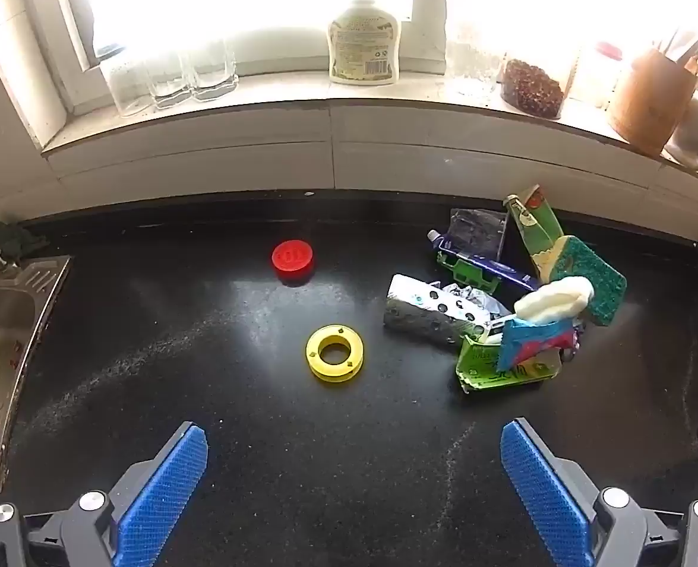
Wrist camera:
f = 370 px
sensor-to-surface at (x=433, y=357) distance: 0.370 m
line length the surface at (x=89, y=162) to the surface at (x=366, y=530): 0.586 m
the surface at (x=265, y=409) distance from viewpoint: 0.341 m
lens-to-surface at (x=315, y=459) distance: 0.311 m
straight-line distance the surface at (x=433, y=357) to the surface at (x=315, y=459): 0.160 m
the surface at (x=250, y=34) depth: 0.365 m
shallower of the surface at (x=593, y=366) and the surface at (x=89, y=162): the surface at (x=593, y=366)
depth of the surface at (x=366, y=530): 0.270 m
